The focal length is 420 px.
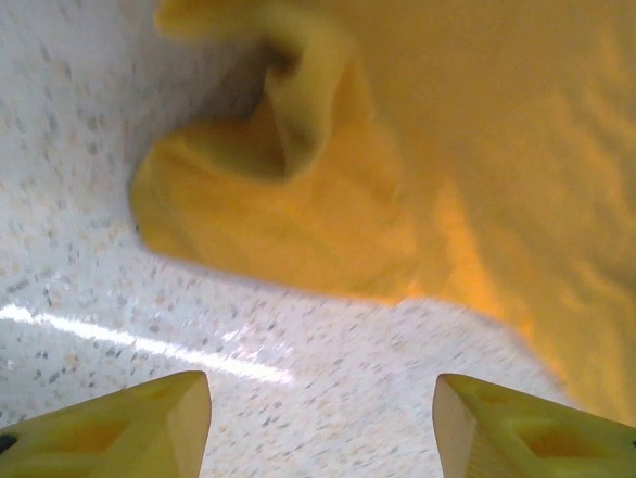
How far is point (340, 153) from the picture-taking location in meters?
0.19

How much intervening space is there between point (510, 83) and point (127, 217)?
19.7cm

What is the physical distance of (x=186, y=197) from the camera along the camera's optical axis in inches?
6.25

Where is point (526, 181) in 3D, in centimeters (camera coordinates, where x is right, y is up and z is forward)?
(12.2, 3.3, 24.7)

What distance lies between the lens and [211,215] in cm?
16.6

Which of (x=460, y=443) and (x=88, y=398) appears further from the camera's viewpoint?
(x=88, y=398)

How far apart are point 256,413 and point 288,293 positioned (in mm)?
64

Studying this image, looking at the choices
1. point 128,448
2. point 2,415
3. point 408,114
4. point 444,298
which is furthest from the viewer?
point 444,298

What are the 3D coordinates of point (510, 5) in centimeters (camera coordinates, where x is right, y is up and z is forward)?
(9.4, 11.4, 20.6)

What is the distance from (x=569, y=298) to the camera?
30.2cm

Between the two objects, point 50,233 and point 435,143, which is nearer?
point 50,233

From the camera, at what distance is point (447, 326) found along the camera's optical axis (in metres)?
0.25

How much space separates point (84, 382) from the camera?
16.5cm

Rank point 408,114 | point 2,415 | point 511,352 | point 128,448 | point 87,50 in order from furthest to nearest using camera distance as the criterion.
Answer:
point 511,352, point 408,114, point 2,415, point 87,50, point 128,448

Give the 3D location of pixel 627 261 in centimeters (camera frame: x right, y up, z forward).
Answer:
(24.0, -1.7, 32.5)

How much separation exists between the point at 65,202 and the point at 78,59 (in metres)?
0.05

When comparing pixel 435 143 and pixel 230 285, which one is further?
pixel 435 143

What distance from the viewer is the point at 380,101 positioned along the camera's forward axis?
0.19 metres

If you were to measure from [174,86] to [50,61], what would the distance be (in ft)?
0.12

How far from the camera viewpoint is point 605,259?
31.0 cm

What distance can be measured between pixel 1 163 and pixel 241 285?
9.6 centimetres

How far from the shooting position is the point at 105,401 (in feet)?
0.24

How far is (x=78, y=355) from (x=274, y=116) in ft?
0.39
